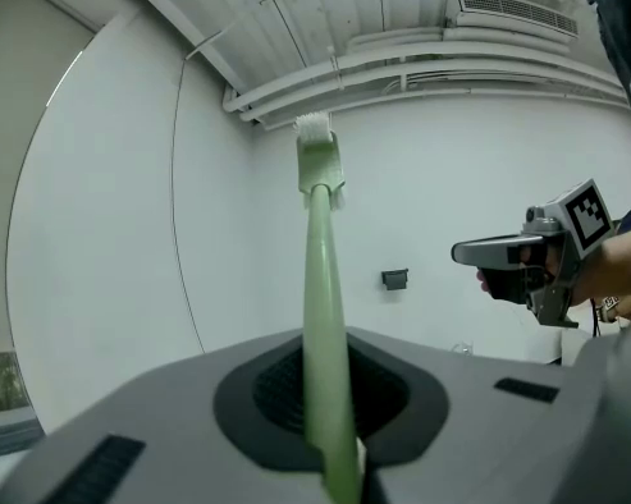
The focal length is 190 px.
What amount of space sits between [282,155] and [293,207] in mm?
575

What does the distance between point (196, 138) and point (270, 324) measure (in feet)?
5.158

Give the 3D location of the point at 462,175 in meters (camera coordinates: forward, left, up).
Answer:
(1.267, -1.203, 0.604)

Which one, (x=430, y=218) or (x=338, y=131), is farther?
(x=338, y=131)

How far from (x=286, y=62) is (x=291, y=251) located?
1.733 m

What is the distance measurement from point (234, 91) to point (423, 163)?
174.6 cm

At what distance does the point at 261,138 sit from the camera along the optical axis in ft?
5.958

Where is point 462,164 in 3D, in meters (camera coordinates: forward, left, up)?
(1.268, -1.227, 0.712)

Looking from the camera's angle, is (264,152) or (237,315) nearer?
(237,315)

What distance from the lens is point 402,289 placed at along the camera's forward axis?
1364mm

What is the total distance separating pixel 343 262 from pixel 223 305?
0.924 metres

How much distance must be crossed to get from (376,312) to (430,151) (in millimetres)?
1401

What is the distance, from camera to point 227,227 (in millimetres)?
1377

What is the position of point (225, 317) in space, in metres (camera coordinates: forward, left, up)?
(1.233, 0.607, -0.455)

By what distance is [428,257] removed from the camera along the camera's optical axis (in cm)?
132.5

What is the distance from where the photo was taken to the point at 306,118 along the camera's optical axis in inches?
6.64

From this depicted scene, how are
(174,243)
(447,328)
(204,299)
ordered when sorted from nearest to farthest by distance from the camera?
(174,243)
(204,299)
(447,328)

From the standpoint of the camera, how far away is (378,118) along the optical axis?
1496 millimetres

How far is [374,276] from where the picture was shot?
1.427 metres

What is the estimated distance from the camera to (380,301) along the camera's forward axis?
1.402 m

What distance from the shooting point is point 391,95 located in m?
1.399

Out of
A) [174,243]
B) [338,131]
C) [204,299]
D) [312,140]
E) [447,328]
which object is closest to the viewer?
[312,140]

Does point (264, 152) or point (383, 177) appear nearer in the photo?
point (383, 177)
